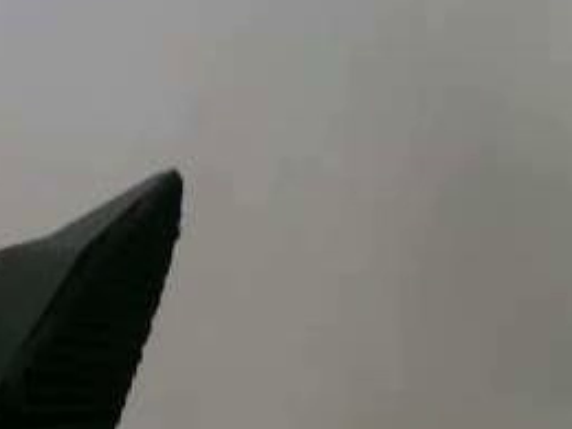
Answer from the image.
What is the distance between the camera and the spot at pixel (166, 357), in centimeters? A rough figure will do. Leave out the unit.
54
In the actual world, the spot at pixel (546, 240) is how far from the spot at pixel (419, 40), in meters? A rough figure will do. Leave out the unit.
0.14
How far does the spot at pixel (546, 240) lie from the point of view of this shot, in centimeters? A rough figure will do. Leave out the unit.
48
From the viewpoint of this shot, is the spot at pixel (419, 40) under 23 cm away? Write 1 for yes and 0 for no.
0
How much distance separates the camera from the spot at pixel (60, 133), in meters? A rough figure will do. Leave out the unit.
0.52
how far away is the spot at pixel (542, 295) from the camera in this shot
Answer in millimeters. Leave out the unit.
492
